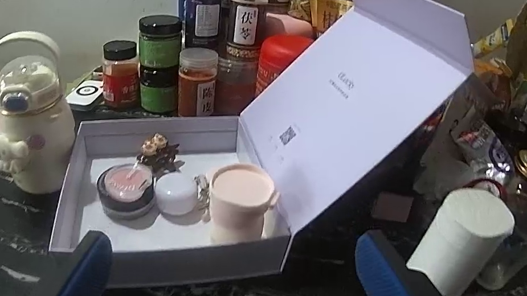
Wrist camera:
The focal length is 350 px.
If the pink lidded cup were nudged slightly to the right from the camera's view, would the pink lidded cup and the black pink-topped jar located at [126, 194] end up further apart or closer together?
further apart
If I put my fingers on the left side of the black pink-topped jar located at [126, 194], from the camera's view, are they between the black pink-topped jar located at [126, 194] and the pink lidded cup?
no
